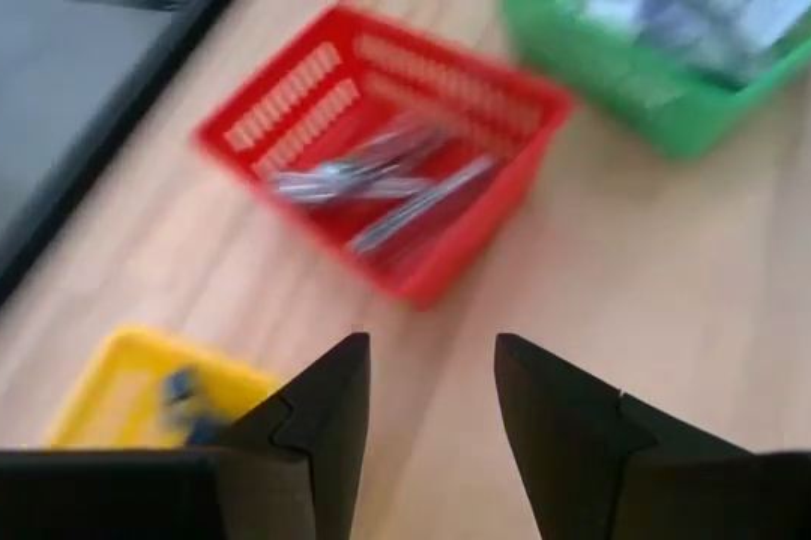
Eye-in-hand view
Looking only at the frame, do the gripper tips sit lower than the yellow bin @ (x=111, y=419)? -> No.
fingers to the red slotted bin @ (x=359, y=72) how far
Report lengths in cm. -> Approximately 22.5 cm.
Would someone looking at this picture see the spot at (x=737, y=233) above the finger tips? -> Yes.
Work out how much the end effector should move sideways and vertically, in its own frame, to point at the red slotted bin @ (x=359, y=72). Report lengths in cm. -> Move 3.0 cm to the left and 7.0 cm up.
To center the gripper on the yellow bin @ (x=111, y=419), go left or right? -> It's left for the yellow bin @ (x=111, y=419).
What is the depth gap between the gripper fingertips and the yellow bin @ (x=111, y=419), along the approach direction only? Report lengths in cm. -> About 7.4 cm along the axis.
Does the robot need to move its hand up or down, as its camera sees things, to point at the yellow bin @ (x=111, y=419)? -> Nudge it down.
